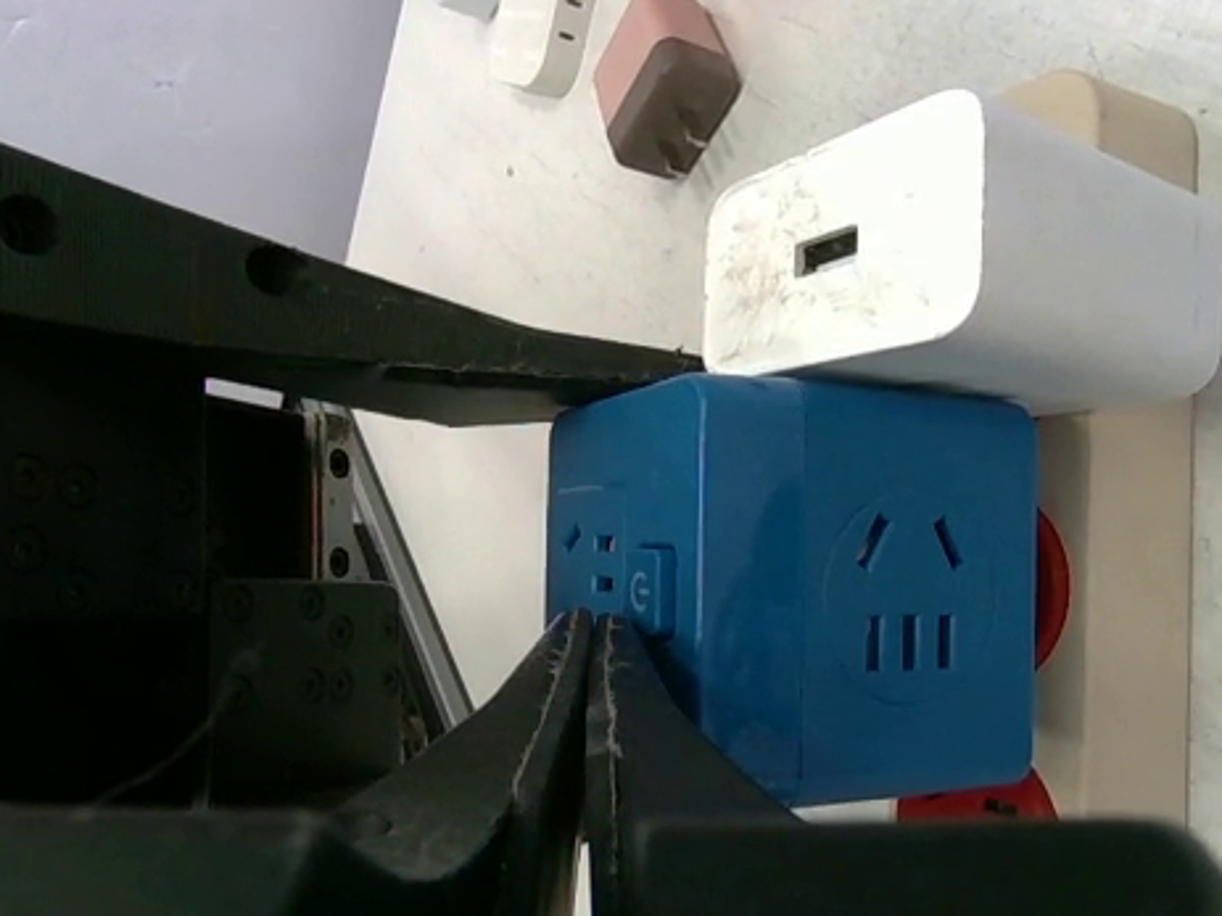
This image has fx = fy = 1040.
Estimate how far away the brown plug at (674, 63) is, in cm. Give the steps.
Real span ≈ 5.4 cm
Edges: (623, 164), (703, 9)
Span in the image = sqrt((703 - 623)^2 + (164 - 9)^2) = 174 px
Depth = focal length * real span / span in the image = 1040 * 5.4 / 174 = 32.3 cm
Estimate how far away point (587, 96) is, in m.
0.412
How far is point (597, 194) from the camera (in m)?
0.398
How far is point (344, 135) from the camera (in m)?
0.728
